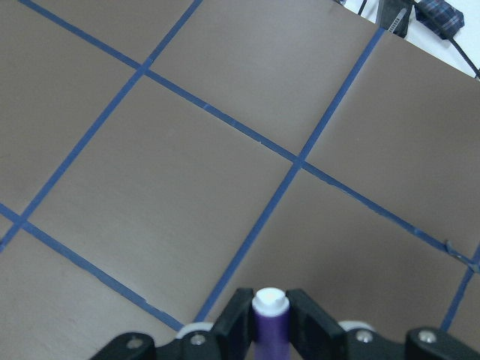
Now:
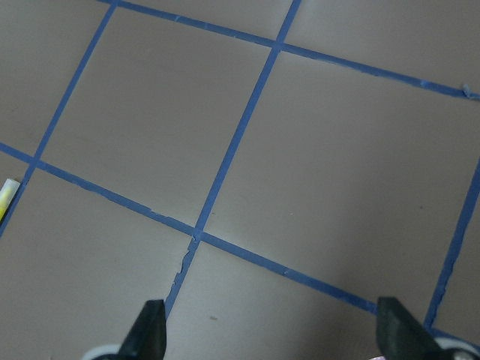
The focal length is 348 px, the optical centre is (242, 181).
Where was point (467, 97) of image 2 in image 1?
[448, 252]
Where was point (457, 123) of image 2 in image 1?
[438, 275]
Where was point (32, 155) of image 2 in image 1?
[19, 214]
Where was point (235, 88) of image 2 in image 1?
[252, 193]
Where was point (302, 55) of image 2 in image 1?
[319, 177]
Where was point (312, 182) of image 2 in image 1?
hidden
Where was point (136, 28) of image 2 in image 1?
[161, 104]
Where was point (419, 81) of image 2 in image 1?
[413, 228]
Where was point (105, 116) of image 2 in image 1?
[113, 189]
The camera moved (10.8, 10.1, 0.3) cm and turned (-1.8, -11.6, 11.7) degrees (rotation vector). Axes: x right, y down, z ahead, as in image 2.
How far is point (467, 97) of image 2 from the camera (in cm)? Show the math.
In image 1: (448, 252)
Lens distortion: small
With the camera's turn undone = (448, 252) rotated by (1.8, 11.6, -11.7) degrees = (568, 193)
Disparity in x = 568 − 467 = 101 px
Pixels from centre = 568 − 242 = 326 px
Depth = (focal length × move right − pixels from centre × move ahead) / disparity = (348 × 10.8 − 326 × 0.3) / 101 = (3758.4 − 97.8) / 101 = 3660.6 / 101 = 36.2 cm
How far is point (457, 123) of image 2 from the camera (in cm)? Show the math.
In image 1: (438, 275)
Lens distortion: small
With the camera's turn undone = (438, 275) rotated by (1.8, 11.6, -11.7) degrees = (560, 222)
Disparity in x = 560 − 457 = 103 px
Pixels from centre = 560 − 242 = 318 px
Depth = (focal length × move right − pixels from centre × move ahead) / disparity = (348 × 10.8 − 318 × 0.3) / 103 = (3758.4 − 95.4) / 103 = 3663 / 103 = 35.6 cm
